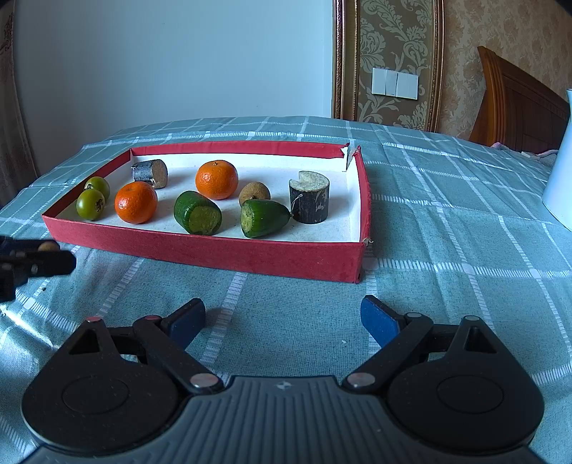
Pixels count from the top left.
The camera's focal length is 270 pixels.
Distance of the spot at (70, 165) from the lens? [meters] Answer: approx. 0.442 m
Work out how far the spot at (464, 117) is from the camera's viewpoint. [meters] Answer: approx. 0.830 m
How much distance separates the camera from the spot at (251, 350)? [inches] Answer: approx. 5.4 in
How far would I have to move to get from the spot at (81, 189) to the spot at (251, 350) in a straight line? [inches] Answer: approx. 11.3 in
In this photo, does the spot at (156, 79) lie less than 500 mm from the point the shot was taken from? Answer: no
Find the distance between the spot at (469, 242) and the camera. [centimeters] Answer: approx. 21.0 cm
